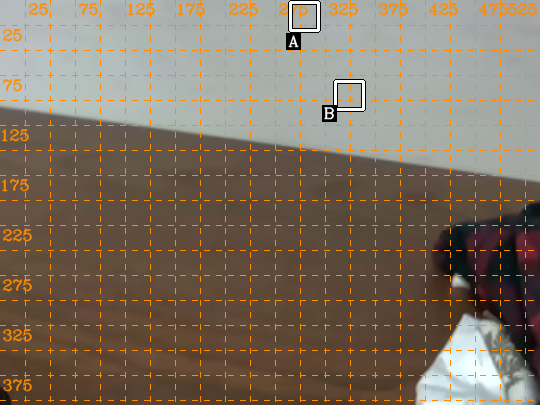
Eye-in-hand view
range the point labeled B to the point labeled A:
4 inches
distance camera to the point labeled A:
22 inches
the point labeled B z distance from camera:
23 inches
